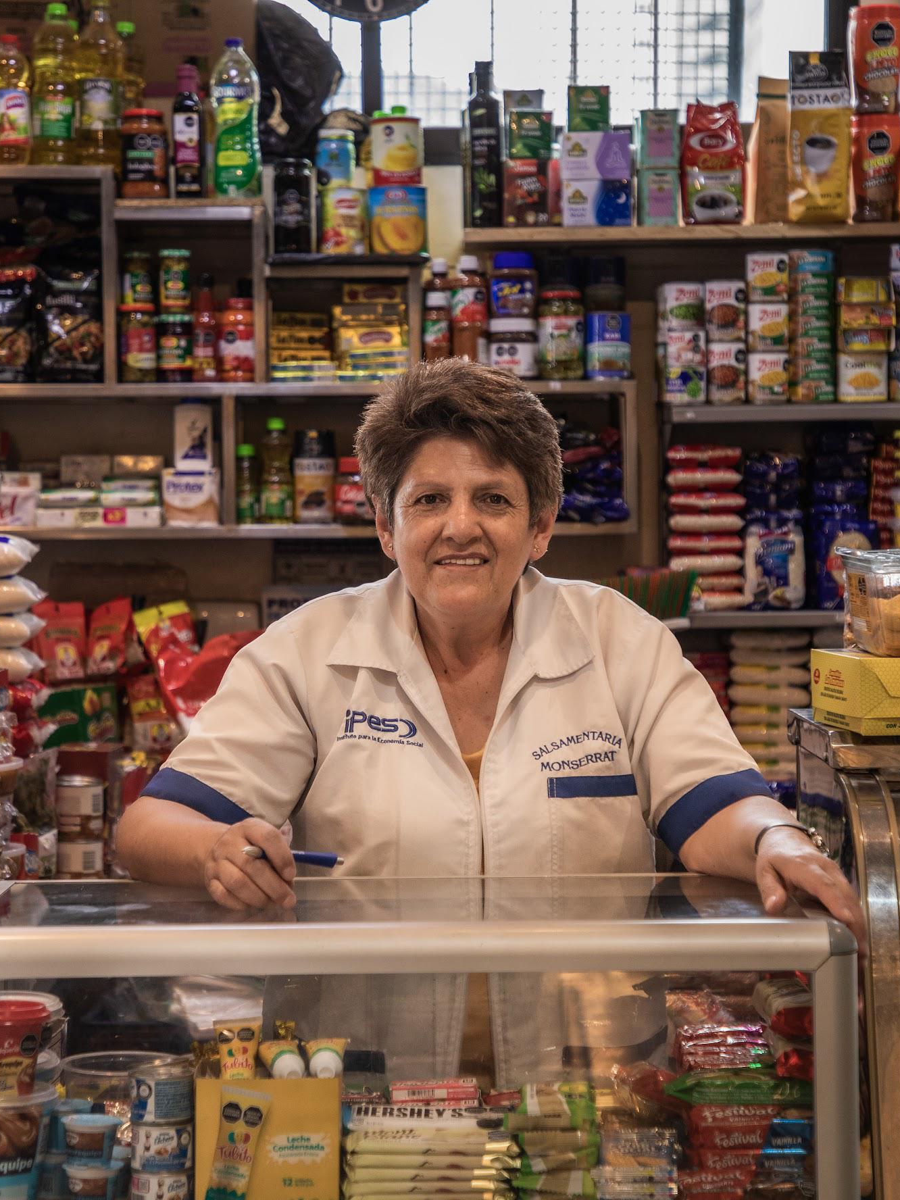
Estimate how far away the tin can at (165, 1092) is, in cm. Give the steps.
Opposite edges: (170, 1056), (170, 1121)
Physical size: about 5.9 cm
Apparent size = 1121 - 1056 = 65 px
Focal length: about 1520 px
Distance from the camera = focal length * physical size / apparent size = 1520 * 5.9 / 65 = 138.0 cm
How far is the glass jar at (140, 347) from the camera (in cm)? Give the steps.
Opposite edges: (136, 303), (139, 382)
Physical size: about 23.4 cm
Apparent size = sqrt((139 - 136)^2 + (382 - 303)^2) = 79 px
Distance from the camera = focal length * physical size / apparent size = 1520 * 23.4 / 79 = 450.2 cm
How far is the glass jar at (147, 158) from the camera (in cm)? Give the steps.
Opposite edges: (144, 107), (144, 198)
Physical size: about 26.6 cm
Apparent size = 198 - 107 = 91 px
Distance from the camera = focal length * physical size / apparent size = 1520 * 26.6 / 91 = 444.3 cm
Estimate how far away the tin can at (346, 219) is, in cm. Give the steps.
Opposite edges: (342, 184), (342, 254)
Physical size: about 20.8 cm
Apparent size = 254 - 184 = 70 px
Distance from the camera = focal length * physical size / apparent size = 1520 * 20.8 / 70 = 451.7 cm
